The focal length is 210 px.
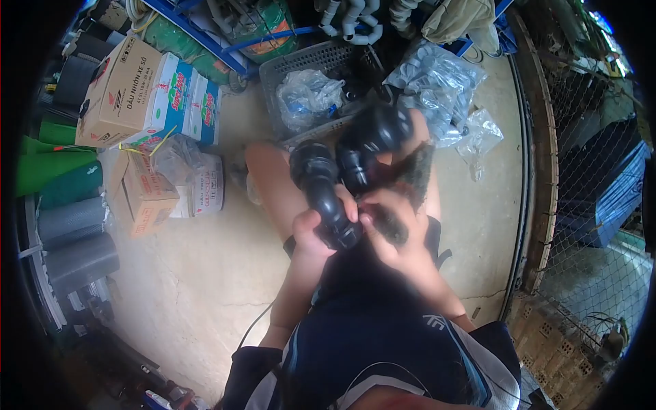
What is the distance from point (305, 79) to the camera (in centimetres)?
81.6

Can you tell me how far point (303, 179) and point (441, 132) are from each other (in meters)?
0.59

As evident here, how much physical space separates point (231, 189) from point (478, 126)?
4.322 ft

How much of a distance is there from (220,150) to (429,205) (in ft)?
3.42

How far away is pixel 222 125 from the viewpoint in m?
0.98

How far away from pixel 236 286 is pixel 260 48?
124.1 centimetres

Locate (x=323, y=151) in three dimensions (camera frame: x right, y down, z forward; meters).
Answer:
(-0.015, -0.055, 0.214)

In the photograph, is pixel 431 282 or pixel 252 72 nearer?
pixel 431 282

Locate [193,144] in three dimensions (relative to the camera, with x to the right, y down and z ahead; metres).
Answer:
(-0.607, -0.254, 0.701)

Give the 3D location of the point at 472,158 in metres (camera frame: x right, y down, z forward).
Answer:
(0.683, -0.238, 0.897)

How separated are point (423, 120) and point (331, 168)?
1.317ft

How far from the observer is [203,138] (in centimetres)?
85.2

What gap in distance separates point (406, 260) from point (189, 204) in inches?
36.33

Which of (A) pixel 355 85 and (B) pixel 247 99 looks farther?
(B) pixel 247 99

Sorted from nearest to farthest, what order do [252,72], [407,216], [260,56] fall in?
1. [407,216]
2. [260,56]
3. [252,72]

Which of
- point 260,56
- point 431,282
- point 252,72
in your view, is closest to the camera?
point 431,282

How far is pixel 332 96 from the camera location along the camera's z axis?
0.83m

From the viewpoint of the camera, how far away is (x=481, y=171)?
0.90 m

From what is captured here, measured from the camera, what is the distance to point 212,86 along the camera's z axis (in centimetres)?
85.4

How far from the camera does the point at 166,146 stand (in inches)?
24.18

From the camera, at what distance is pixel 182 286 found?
3.564ft

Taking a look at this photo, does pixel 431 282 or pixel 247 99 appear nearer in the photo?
pixel 431 282

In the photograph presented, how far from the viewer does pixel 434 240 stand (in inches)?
18.09
